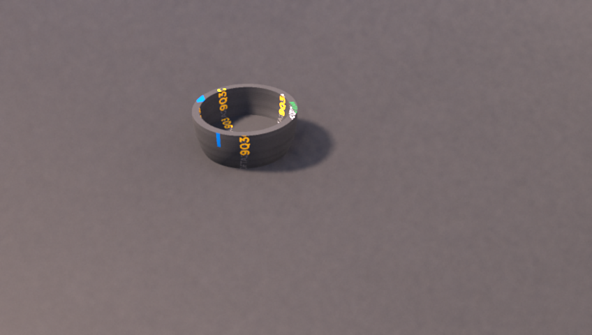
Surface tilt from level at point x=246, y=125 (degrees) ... 0 degrees
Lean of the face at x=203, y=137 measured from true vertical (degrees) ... 5 degrees
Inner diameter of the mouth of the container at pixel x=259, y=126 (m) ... 0.039 m
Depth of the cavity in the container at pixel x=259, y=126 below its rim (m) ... 0.014 m
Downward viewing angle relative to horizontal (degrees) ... 34 degrees
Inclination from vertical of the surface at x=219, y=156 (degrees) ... 15 degrees
